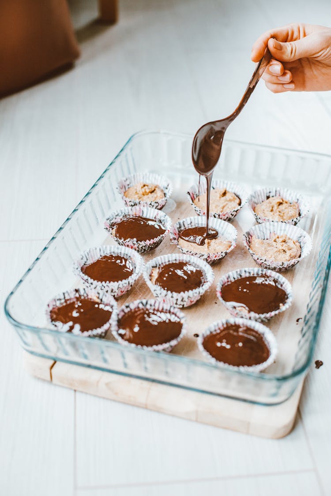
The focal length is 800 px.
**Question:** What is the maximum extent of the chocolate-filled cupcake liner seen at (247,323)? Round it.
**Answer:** 7 centimetres

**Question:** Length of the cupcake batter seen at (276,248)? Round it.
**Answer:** 5 centimetres

